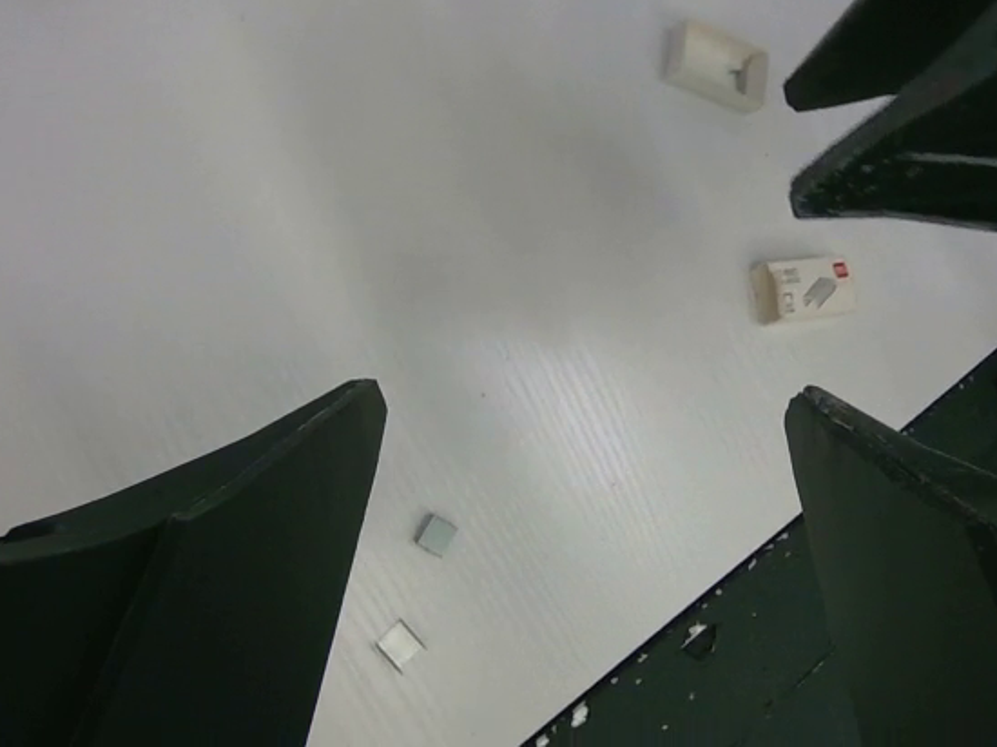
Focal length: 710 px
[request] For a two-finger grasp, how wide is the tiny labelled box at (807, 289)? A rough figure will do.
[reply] 3 centimetres
